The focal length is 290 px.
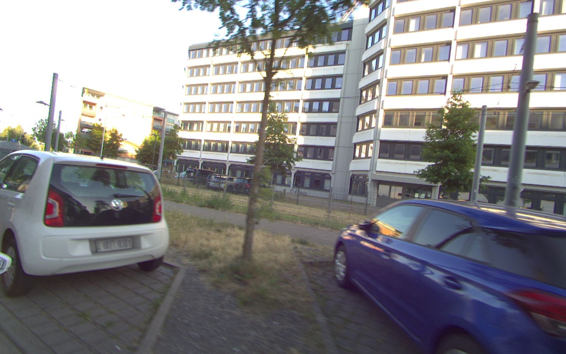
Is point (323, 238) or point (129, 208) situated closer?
point (129, 208)

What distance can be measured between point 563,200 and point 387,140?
48.7ft

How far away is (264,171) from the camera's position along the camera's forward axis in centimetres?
411

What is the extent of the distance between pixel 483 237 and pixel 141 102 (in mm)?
86035

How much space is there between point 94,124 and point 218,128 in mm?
34379

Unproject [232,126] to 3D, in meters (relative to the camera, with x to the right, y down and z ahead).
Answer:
(-8.47, -9.21, 47.40)

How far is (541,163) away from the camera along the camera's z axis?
2457cm

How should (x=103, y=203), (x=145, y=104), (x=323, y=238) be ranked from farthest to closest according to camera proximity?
(x=145, y=104)
(x=323, y=238)
(x=103, y=203)

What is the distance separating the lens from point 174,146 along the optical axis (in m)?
30.9

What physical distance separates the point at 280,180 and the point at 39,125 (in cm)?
5905

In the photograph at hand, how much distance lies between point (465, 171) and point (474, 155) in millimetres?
1806

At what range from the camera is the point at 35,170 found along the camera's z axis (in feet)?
10.0

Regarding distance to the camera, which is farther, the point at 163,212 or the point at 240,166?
the point at 240,166

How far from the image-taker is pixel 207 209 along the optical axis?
36.3ft

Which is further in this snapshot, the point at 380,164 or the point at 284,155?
the point at 380,164

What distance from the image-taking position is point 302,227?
29.9 feet

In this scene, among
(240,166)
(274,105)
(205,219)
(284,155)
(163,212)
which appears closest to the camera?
(163,212)

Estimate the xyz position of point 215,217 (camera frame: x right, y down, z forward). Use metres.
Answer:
(-2.01, 0.91, 8.47)

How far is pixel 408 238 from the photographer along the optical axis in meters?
2.93

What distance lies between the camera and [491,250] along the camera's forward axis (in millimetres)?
2028

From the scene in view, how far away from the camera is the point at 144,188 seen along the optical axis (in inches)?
150

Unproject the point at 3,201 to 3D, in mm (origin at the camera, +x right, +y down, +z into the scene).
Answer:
(-3112, 178, 3228)

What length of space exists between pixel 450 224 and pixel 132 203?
3460mm
